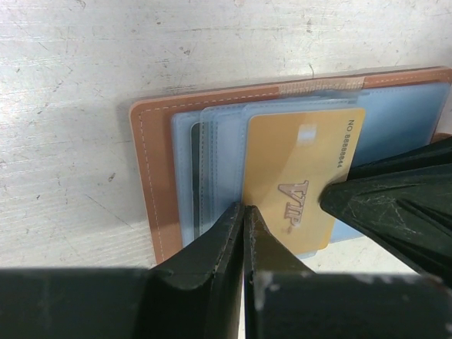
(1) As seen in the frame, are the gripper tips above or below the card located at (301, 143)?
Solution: below
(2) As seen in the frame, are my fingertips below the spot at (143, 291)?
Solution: no
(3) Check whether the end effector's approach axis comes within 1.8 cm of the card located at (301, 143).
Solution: no
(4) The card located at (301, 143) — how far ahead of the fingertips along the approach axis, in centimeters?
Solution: 1.9
